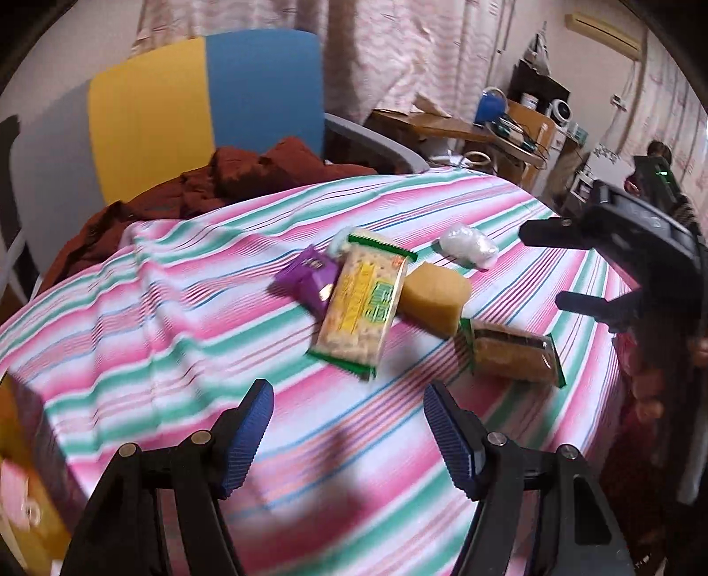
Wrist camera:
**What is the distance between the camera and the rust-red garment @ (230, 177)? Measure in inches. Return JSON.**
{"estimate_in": 17.9}

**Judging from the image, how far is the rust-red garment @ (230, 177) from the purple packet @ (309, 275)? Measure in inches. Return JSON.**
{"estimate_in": 15.0}

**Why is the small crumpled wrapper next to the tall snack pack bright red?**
It's purple, not red.

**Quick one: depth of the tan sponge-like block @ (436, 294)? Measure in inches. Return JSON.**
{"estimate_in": 8.5}

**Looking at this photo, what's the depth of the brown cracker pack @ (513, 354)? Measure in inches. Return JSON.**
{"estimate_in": 7.8}

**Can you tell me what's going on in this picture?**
Several small items, including wrapped packs and a yellowish block, lie on a striped cloth in front of black gripper fingers, with a chair and a cluttered room behind.

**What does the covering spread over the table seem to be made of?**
It seems to be made of fabric.

